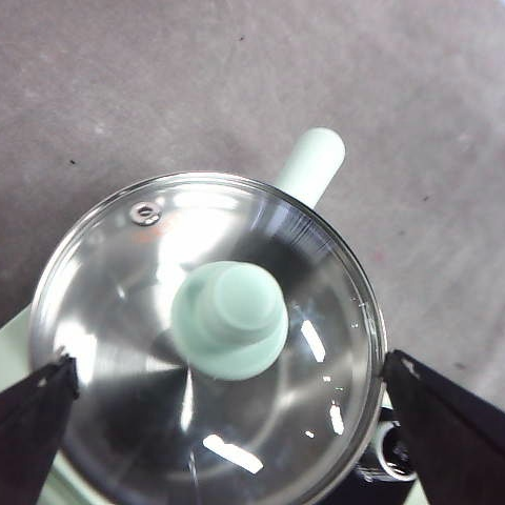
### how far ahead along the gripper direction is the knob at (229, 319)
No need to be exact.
Approx. 5 cm.

